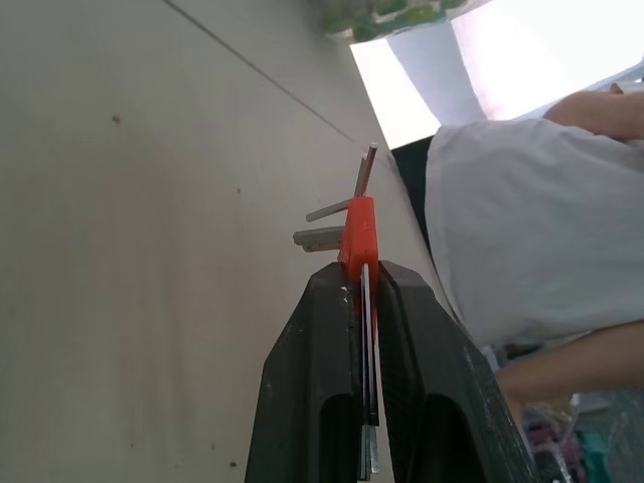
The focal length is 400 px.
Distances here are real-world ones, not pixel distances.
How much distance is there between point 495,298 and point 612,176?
23.9 cm

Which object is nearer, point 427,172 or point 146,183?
point 146,183

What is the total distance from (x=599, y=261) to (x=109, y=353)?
647 mm

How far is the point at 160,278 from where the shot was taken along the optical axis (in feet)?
0.391

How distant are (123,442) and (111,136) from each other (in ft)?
0.286

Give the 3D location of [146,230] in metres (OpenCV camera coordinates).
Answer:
(-0.053, -0.004, 0.121)

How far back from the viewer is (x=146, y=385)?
0.102 meters

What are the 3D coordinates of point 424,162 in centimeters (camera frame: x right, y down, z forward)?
(16.7, -13.4, 65.6)

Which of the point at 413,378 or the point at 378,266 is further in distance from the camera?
the point at 378,266

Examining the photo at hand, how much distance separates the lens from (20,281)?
85mm

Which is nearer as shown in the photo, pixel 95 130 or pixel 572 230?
pixel 95 130

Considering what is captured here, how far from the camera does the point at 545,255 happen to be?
22.86 inches

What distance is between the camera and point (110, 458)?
3.43 inches

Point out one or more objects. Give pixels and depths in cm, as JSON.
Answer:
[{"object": "white shirt", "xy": [513, 210], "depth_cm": 59.7}]

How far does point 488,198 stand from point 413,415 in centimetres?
60.8

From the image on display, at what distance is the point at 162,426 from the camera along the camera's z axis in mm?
101

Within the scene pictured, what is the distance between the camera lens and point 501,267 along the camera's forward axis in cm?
60.4

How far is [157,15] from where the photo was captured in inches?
6.79
